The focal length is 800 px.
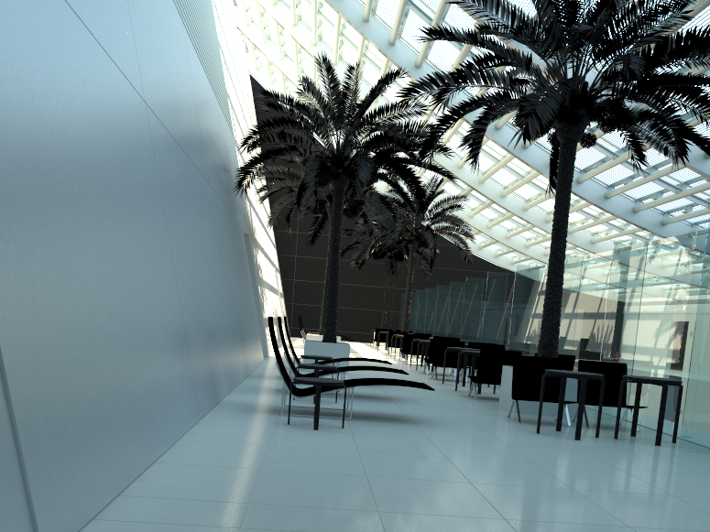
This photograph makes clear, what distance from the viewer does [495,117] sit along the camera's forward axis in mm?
14124

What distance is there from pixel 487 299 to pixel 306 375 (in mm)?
8980

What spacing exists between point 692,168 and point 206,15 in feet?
37.3

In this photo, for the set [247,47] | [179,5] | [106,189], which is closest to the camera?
[106,189]

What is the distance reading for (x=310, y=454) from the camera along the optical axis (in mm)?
6782

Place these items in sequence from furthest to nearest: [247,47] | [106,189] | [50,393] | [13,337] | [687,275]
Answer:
[247,47]
[687,275]
[106,189]
[50,393]
[13,337]

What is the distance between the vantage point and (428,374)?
19568 mm

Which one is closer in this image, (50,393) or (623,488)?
(50,393)

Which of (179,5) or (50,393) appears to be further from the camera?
(179,5)

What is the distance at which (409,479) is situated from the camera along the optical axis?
6.00m

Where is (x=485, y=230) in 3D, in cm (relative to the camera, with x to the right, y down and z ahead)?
(579, -152, 3651)

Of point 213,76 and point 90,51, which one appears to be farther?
point 213,76

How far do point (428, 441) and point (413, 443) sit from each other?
0.87ft

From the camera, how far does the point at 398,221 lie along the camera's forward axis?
32.3 m

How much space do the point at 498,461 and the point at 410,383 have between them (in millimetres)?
2893

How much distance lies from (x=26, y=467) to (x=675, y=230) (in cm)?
2383

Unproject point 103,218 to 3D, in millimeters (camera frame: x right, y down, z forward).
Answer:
(-1770, -321, 5806)

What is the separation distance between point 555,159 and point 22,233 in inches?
452

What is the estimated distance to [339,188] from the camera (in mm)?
18078

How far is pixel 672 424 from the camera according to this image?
1027cm

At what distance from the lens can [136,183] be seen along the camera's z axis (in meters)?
7.32

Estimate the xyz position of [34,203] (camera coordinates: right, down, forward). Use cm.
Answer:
(-168, -31, 435)

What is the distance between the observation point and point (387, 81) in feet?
58.3
